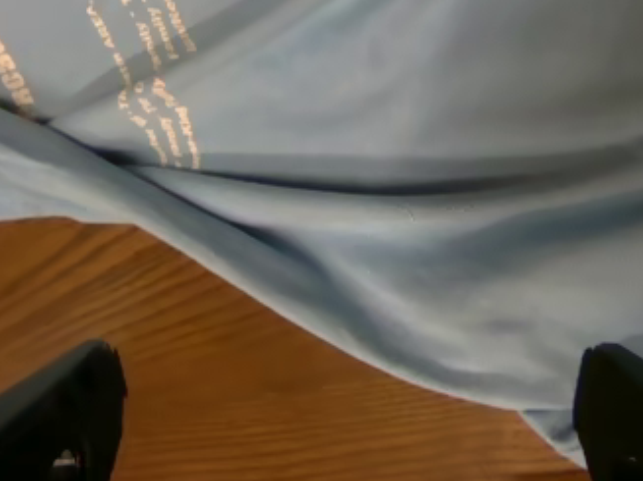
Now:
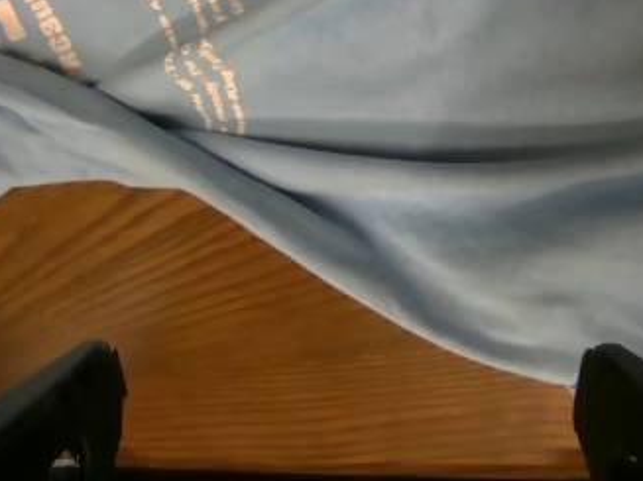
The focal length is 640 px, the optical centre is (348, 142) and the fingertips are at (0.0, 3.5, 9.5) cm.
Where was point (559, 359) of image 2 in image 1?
[510, 385]
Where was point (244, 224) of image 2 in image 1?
[198, 259]
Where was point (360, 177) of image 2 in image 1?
[313, 210]
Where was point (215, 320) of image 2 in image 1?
[171, 356]
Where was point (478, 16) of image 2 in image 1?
[425, 54]
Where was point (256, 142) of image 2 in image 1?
[211, 177]
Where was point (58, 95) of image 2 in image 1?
[9, 132]
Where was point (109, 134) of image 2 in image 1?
[62, 170]
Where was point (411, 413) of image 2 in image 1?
[370, 443]
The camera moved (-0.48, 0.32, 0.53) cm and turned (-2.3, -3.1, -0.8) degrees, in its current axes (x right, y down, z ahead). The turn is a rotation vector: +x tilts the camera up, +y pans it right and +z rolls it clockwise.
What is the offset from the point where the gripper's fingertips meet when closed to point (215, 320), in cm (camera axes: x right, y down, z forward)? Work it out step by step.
In image 1: (171, 356)
Lens distortion: small
Without the rotation = (171, 356) rotated by (2.3, 3.1, 0.8) degrees = (207, 323)
Parallax in x = 207 - 215 = -8 px, too small to triangulate
Depth by eye ≈ 33.9 cm
Right of the camera = (x - centre x) * depth / focal length = (215 - 348) * 33.9 / 640 = -7.0 cm
Down from the camera = (y - centre y) * depth / focal length = (320 - 142) * 33.9 / 640 = 9.4 cm
Offset = (right, down, depth) - fingertips = (-7.0, 9.4, 33.9) - (0.0, 3.5, 9.5) = (-7.0, 5.9, 24.4) cm
If I closed now, would that point be between the fingertips? no
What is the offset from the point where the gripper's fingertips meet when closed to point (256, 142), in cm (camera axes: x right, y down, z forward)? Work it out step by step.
In image 1: (211, 177)
Lens distortion: small
Without the rotation = (211, 177) rotated by (2.3, 3.1, 0.8) degrees = (247, 149)
Parallax in x = 247 - 256 = -9 px, too small to triangulate
Depth by eye ≈ 26.6 cm
Right of the camera = (x - centre x) * depth / focal length = (256 - 348) * 26.6 / 640 = -3.8 cm
Down from the camera = (y - centre y) * depth / focal length = (142 - 142) * 26.6 / 640 = 0.0 cm
Offset = (right, down, depth) - fingertips = (-3.8, 0.0, 26.6) - (0.0, 3.5, 9.5) = (-3.8, -3.5, 17.1) cm
If I closed now, would that point be between the fingertips? no
